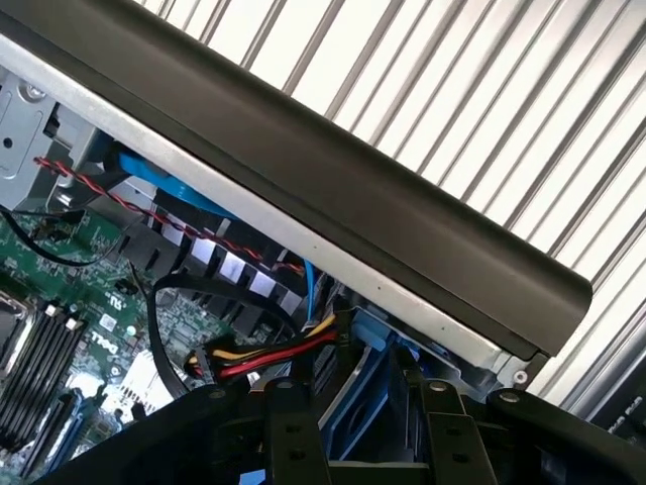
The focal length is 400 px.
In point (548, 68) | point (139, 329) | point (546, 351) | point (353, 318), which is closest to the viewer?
point (546, 351)

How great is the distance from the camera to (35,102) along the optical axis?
0.750 feet

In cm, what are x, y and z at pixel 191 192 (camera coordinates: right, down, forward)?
(-5.2, -2.2, 15.8)

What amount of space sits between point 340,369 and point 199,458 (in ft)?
0.292

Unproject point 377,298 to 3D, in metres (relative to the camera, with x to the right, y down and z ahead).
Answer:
(0.020, 0.019, 0.148)

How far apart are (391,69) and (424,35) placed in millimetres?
34

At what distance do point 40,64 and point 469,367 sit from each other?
20.8 cm

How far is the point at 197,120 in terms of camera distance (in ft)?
0.481

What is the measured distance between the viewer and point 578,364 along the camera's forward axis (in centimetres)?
31.1

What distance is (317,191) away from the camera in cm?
14.4

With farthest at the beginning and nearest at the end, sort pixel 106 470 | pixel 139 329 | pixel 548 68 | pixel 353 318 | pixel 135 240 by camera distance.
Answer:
pixel 139 329, pixel 548 68, pixel 135 240, pixel 353 318, pixel 106 470

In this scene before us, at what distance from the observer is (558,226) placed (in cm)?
30.0

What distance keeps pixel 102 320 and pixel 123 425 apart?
0.300 ft

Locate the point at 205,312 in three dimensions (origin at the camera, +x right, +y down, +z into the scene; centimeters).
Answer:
(-9.2, 5.2, 31.2)

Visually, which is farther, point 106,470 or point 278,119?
point 278,119

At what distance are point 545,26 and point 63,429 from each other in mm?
509

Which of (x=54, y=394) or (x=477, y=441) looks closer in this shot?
(x=477, y=441)

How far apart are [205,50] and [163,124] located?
33mm

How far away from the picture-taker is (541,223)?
30.1cm

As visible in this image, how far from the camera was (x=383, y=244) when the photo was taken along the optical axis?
0.143 m

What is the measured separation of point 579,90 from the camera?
28.7 centimetres

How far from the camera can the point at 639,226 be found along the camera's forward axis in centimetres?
29.2
